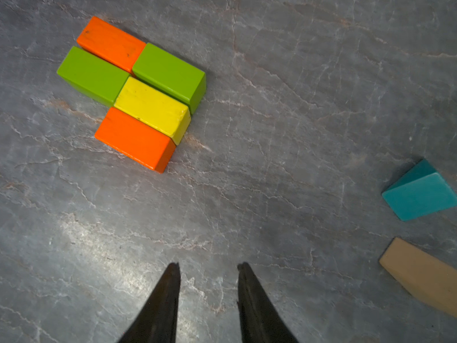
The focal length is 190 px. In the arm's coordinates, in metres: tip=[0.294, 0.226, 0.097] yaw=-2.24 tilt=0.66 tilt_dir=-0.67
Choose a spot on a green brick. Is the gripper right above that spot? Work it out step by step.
Green brick: at (159, 69)
Where the gripper would land: (206, 244)
Error right in the picture: about -0.043 m
Error up in the picture: about 0.145 m
Picture right, in the arm's axes = (cos(yaw), sin(yaw)) = (cos(-2.24), sin(-2.24)) = (-0.620, -0.784)
Picture up, in the arm's axes = (-sin(yaw), cos(yaw)) = (0.784, -0.620)
Move = error right * picture right + error up * picture up = -0.043 * (-0.620, -0.784) + 0.145 * (0.784, -0.620) = (0.140, -0.056) m
Target = tip + move = (0.294, 0.226) + (0.140, -0.056) = (0.434, 0.170) m
Distance to move = sqrt(0.140^2 + (-0.056)^2) = 0.151 m
Lined up (within 0.02 m)? 0.151 >= 0.02, so no
